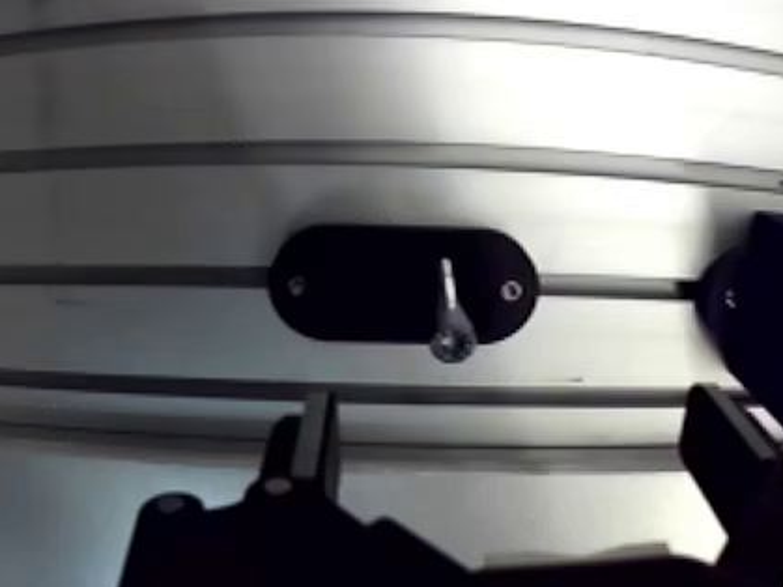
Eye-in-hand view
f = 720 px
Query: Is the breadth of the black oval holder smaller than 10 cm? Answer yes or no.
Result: yes
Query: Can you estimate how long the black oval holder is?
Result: 10.4 cm
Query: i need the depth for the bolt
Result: 23.9 cm
